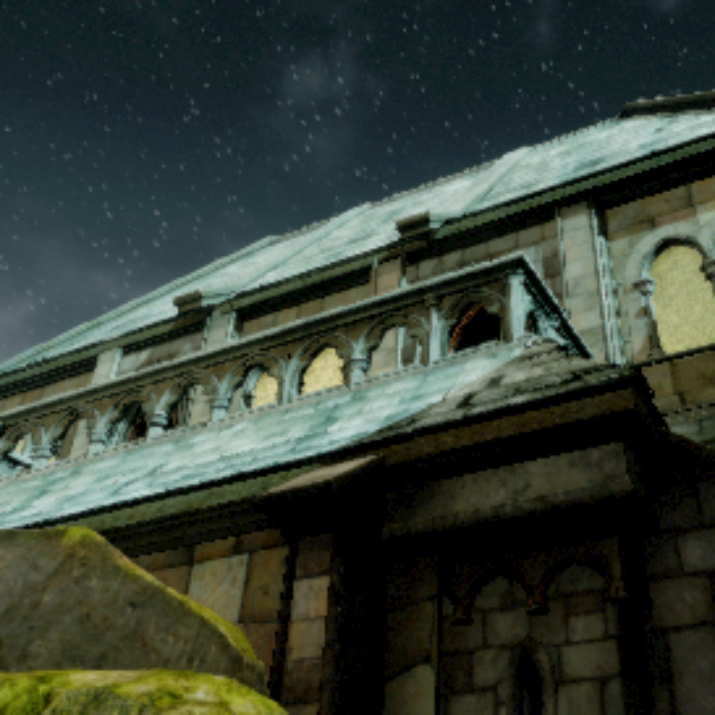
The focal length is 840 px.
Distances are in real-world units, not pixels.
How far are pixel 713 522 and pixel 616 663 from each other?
4.24 ft

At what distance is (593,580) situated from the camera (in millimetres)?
5999

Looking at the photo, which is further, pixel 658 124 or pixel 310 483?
pixel 658 124

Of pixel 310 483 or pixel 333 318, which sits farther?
pixel 333 318

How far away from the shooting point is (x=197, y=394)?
1439 cm

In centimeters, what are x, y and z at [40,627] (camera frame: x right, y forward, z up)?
(-184, 546, -159)

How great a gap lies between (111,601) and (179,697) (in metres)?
2.14

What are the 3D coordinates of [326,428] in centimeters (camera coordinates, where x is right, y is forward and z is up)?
(-26, 834, -66)

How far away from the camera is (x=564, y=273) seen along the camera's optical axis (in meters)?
11.3

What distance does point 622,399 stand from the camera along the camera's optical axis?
6095 millimetres

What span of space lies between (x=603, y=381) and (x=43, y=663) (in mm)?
4067

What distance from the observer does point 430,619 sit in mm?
6509

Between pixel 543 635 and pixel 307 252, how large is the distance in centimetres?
1227

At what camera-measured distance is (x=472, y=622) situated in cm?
637

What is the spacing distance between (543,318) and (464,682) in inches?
175

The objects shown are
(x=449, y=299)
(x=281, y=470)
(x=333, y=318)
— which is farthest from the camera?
(x=333, y=318)

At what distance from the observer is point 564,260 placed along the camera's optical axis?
11454 mm

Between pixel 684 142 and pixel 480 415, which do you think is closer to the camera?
pixel 480 415

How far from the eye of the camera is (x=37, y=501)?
1024 cm

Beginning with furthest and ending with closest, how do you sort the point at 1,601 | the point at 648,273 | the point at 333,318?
the point at 648,273 → the point at 333,318 → the point at 1,601

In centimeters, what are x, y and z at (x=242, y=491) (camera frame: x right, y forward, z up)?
(-98, 781, -117)

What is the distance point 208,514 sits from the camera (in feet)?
26.3

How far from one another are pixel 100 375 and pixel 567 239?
9.01 meters
